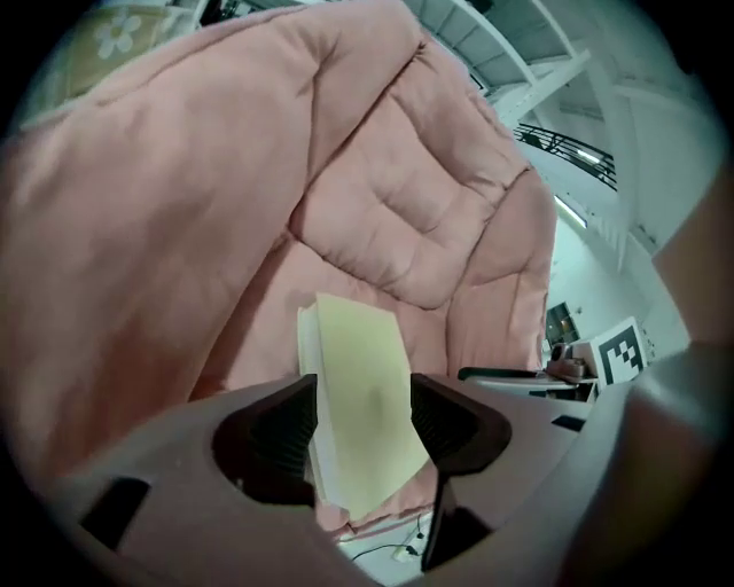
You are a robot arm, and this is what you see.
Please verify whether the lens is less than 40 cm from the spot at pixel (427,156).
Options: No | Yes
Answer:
Yes
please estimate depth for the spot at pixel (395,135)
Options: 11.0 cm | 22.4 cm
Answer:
22.4 cm
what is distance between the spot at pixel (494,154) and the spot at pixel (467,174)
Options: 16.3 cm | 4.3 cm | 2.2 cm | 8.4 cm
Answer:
8.4 cm
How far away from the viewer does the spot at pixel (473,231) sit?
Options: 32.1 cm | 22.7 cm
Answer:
32.1 cm
